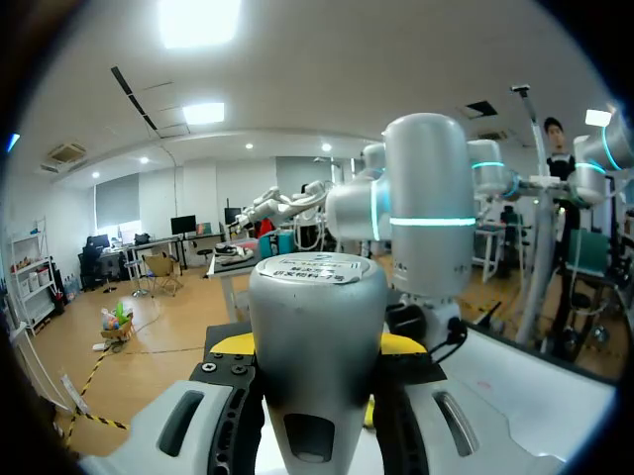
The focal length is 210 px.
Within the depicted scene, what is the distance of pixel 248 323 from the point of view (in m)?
0.590

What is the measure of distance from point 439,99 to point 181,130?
13.087 ft

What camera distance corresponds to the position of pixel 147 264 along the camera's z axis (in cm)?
242.5

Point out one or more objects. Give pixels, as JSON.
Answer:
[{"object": "silver inspection probe", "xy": [317, 298]}]

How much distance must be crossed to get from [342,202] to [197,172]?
495.3 centimetres

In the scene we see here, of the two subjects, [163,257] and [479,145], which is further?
[163,257]

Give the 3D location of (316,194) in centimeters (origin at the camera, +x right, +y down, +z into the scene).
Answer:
(-4.0, -36.1, 147.1)

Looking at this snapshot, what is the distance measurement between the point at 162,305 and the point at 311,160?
15.486ft

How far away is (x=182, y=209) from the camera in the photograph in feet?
13.131

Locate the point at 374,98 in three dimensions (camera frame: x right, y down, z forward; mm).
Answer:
(753, -2095, 2395)

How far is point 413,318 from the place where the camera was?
0.208 metres

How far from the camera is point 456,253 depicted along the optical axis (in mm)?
170

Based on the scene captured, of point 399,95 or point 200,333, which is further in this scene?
point 399,95

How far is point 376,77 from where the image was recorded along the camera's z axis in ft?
6.071

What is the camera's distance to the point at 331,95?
236.1 cm

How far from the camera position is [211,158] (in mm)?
4092

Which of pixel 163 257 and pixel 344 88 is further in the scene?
pixel 163 257

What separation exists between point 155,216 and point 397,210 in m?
5.254
